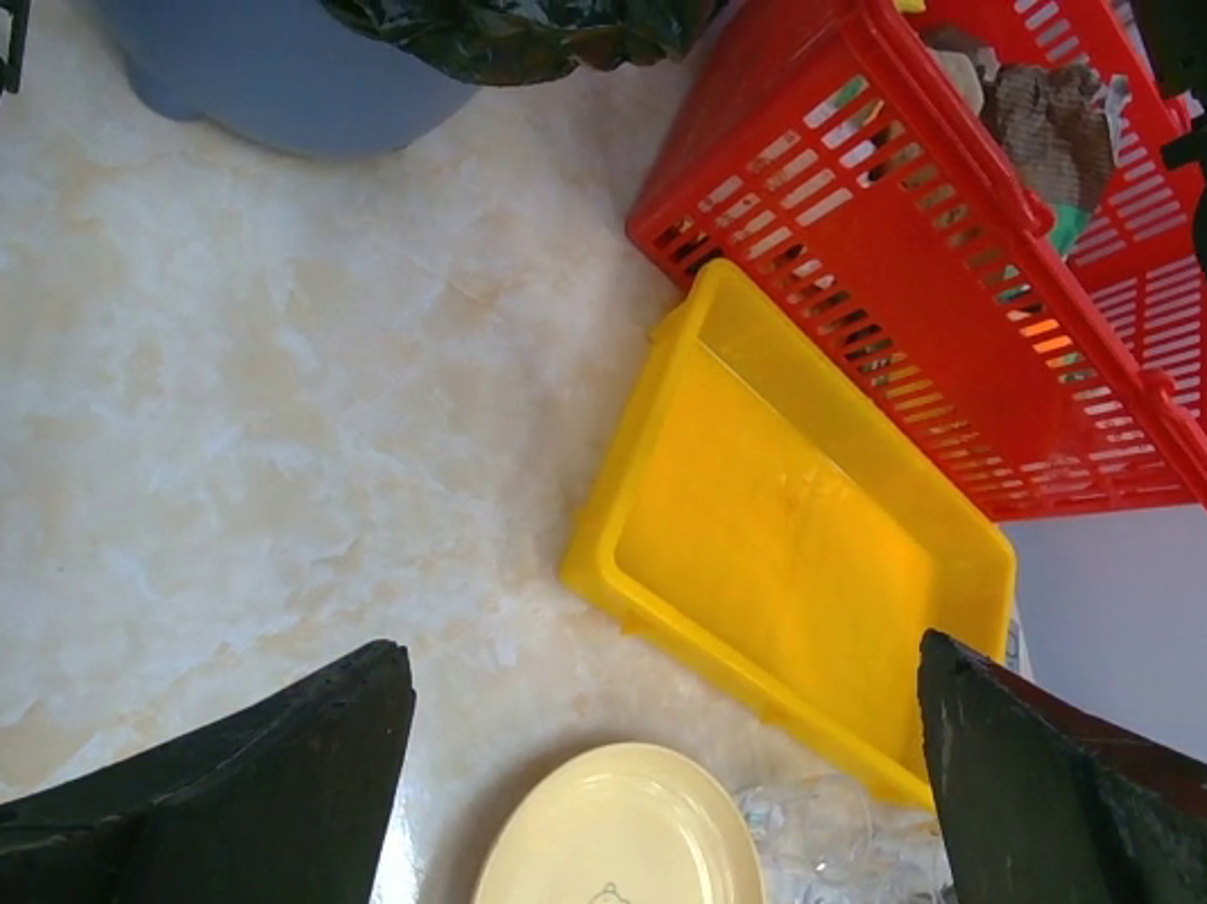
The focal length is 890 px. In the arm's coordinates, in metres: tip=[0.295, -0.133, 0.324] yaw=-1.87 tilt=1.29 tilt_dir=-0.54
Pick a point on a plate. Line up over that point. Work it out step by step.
Plate: pixel (626, 855)
Where the gripper would land: (208, 772)
Offset right in the image ≈ 0.224 m
Offset up in the image ≈ -0.033 m
Image right, in the arm's axes = (cos(yaw), sin(yaw)) = (cos(-1.87), sin(-1.87)) = (-0.295, -0.956)
Image up, in the arm's axes = (-sin(yaw), cos(yaw)) = (0.956, -0.295)
Move = offset right * image right + offset up * image up = 0.224 * (-0.295, -0.956) + (-0.033) * (0.956, -0.295) = (-0.098, -0.204) m
Target = tip + move = (0.295, -0.133) + (-0.098, -0.204) = (0.197, -0.337) m
Distance to move = sqrt((-0.098)^2 + (-0.204)^2) = 0.226 m
Lined up to begin with (within 0.02 m)? 0.226 >= 0.02, so no
